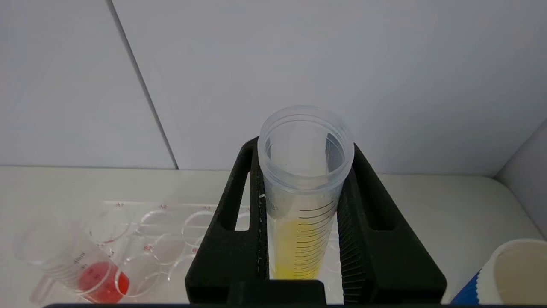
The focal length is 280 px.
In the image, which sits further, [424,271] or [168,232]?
[168,232]

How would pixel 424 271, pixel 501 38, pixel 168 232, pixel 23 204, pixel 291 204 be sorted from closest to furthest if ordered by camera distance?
pixel 424 271 < pixel 291 204 < pixel 501 38 < pixel 168 232 < pixel 23 204

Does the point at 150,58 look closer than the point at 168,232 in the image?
Yes

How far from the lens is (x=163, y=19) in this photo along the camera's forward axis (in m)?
0.215

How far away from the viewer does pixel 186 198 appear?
321 mm

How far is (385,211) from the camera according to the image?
88 millimetres

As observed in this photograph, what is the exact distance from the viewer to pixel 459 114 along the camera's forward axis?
27.8 centimetres

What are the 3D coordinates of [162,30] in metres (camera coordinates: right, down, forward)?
(-0.090, -0.102, 0.221)

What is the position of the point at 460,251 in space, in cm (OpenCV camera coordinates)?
(18.6, 9.4, 27.8)

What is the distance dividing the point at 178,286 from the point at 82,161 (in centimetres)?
21.3

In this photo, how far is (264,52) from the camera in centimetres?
23.3

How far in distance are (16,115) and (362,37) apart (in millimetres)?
354

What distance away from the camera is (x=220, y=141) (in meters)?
0.312

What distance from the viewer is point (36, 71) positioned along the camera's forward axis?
25.3cm

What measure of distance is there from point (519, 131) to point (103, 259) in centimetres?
40.4

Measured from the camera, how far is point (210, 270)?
70mm

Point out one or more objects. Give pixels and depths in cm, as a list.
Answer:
- yellow test tube (304, 193): 9.6 cm

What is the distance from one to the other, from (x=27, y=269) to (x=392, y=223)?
34.4 cm
